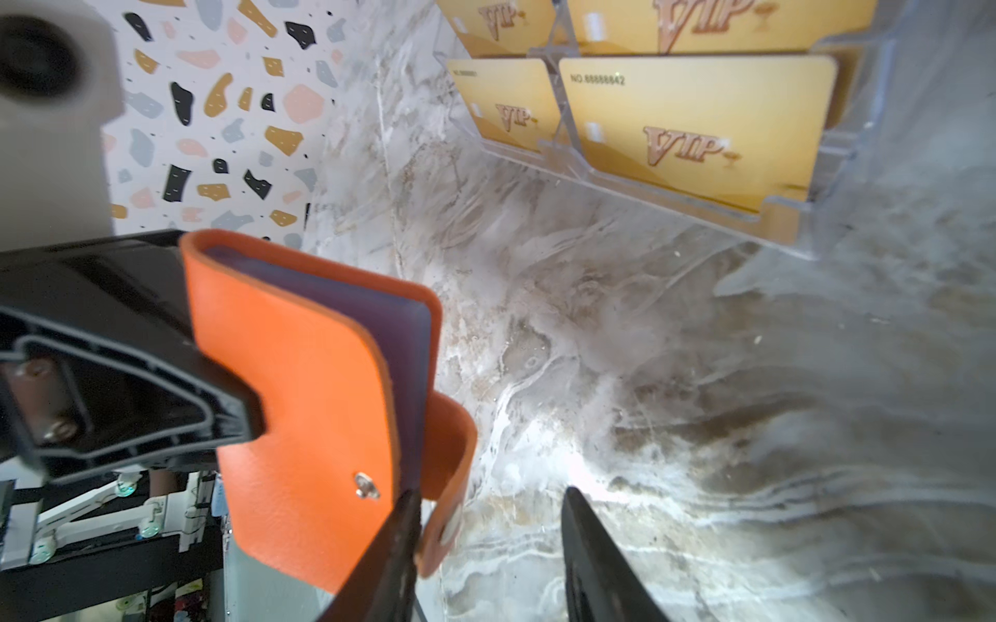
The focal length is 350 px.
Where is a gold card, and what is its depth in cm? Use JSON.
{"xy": [703, 126], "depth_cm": 10.5}
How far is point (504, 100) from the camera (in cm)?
17.9
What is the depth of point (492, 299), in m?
0.217
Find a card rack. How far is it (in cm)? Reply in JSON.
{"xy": [800, 227], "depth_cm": 11.1}
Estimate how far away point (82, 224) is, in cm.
12.7
